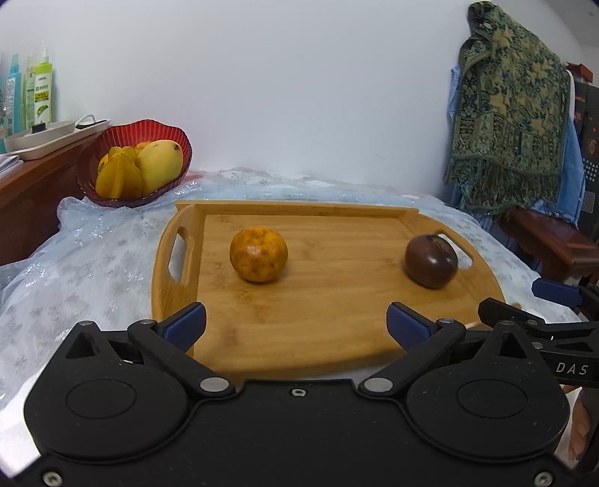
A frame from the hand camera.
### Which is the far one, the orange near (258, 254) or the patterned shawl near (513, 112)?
The patterned shawl lies farther out.

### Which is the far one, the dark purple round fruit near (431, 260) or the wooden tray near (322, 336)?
The dark purple round fruit lies farther out.

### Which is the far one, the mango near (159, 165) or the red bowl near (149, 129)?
The red bowl lies farther out.

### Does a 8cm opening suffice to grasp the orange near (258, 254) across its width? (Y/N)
Y

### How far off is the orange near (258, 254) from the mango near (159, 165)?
I get 10.1in.

